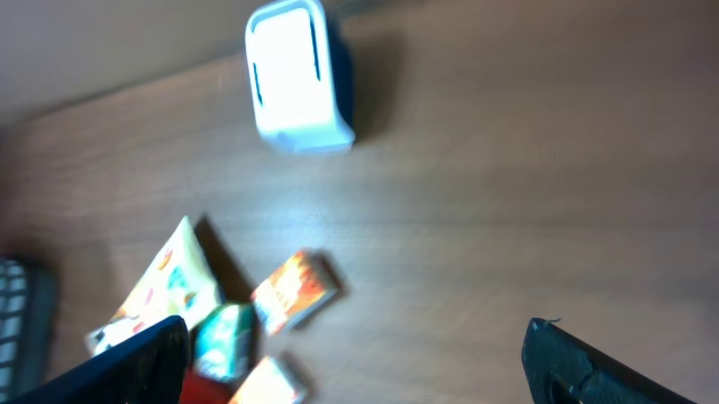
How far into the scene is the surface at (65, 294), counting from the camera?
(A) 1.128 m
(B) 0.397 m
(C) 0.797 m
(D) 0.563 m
D

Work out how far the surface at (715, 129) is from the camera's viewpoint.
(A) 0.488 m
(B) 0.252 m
B

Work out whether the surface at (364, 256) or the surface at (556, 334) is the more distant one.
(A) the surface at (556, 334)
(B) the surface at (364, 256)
B

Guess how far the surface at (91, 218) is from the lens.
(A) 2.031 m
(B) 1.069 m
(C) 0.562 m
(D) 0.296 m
C

